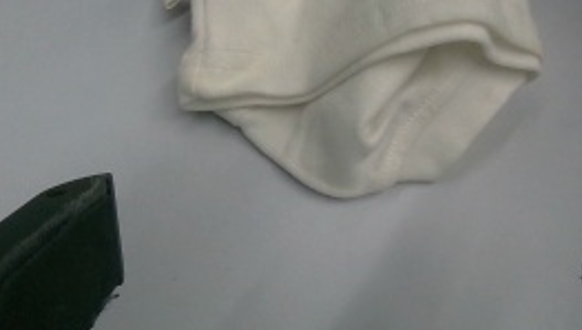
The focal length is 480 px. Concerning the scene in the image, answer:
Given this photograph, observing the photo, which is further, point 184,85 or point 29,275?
point 184,85

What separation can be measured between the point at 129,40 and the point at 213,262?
0.101 metres

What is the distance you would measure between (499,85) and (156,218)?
12.4cm

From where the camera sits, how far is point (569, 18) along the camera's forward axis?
241 millimetres

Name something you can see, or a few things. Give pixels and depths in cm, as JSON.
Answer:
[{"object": "garment", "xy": [361, 36], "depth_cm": 15.5}]

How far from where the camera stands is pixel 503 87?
0.542ft

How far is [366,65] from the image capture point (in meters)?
0.150

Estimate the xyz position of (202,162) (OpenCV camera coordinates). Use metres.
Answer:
(-0.030, -0.001, 0.167)

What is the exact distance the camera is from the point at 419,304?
0.148 m

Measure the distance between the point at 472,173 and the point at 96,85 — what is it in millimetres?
144

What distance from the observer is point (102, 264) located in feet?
0.269

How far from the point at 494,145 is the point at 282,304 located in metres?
0.106

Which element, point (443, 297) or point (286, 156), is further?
point (286, 156)

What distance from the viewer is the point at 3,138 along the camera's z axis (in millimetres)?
162

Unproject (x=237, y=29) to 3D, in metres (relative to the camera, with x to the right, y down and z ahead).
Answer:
(-0.018, -0.047, 0.169)

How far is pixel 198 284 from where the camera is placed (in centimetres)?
14.3

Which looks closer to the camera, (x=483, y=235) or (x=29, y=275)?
(x=29, y=275)

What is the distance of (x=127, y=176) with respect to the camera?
0.526ft
